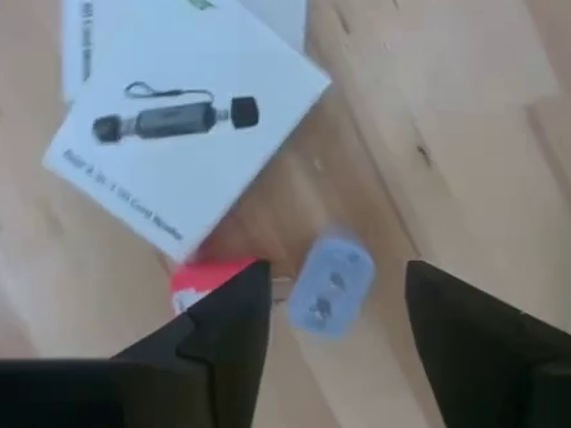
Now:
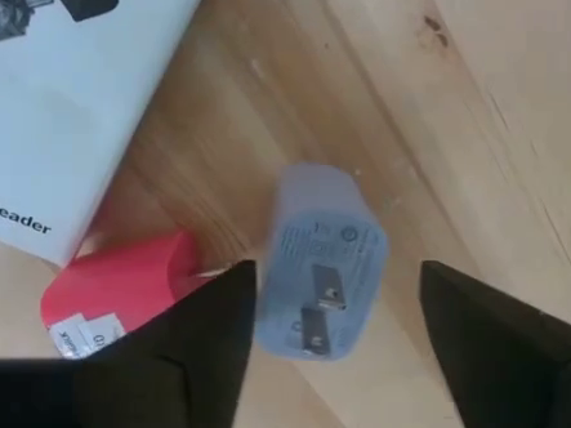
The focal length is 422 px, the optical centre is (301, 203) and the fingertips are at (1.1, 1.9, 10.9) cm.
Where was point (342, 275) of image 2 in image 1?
[345, 280]
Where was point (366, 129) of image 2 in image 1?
[376, 206]
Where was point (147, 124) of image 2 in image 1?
[251, 190]
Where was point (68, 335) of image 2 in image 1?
[181, 299]
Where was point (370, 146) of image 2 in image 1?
[377, 216]
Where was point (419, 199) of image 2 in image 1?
[404, 249]
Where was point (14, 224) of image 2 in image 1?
[164, 233]
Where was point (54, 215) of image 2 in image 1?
[188, 231]
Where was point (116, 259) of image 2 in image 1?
[215, 265]
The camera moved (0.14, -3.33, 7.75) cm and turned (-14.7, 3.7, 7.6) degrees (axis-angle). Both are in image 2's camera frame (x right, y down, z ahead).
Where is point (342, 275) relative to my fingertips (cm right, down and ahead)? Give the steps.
Match in image 1: (345, 280)
Lens distortion: small
With the camera's turn undone = (345, 280) rotated by (14.7, -3.7, -7.6) degrees = (320, 166)
Disparity in y = 166 - 275 = -109 px
Pixels from centre = 166 - 203 = -37 px
Depth = (focal length * move down - pixels from centre * move ahead) / disparity = (422 * (-3.33) - (-37) * 7.75) / (-109) = (-1405.26 - (-286.75)) / (-109) = -1118.51 / (-109) = 10.3 cm
Right of the camera = (x - centre x) * depth / focal length = (342 - 301) * 10.3 / 422 = 1.0 cm
Down from the camera = (y - centre y) * depth / focal length = (275 - 203) * 10.3 / 422 = 1.8 cm
From the fingertips = (right, down, depth) - fingertips = (1.0, 1.8, 10.3) - (1.1, 1.9, 10.9) = (-0.1, -0.1, -0.6) cm
Would the fingertips close on that exact spot? yes
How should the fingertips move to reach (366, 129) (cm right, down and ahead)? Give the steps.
Match in image 1: (376, 206)
Lens distortion: small
With the camera's turn undone = (376, 206) rotated by (14.7, -3.7, -7.6) degrees = (343, 88)
Disparity in y = 88 - 129 = -41 px
Pixels from centre = 88 - 203 = -115 px
Depth = (focal length * move down - pixels from centre * move ahead) / disparity = (422 * (-3.33) - (-115) * 7.75) / (-41) = (-1405.26 - (-891.25)) / (-41) = -514.01 / (-41) = 12.5 cm
Right of the camera = (x - centre x) * depth / focal length = (366 - 301) * 12.5 / 422 = 1.9 cm
Down from the camera = (y - centre y) * depth / focal length = (129 - 203) * 12.5 / 422 = -2.2 cm
From the fingertips = (right, down, depth) - fingertips = (1.9, -2.2, 12.5) - (1.1, 1.9, 10.9) = (0.8, -4.1, 1.6) cm
Would the fingertips close on that exact spot? no
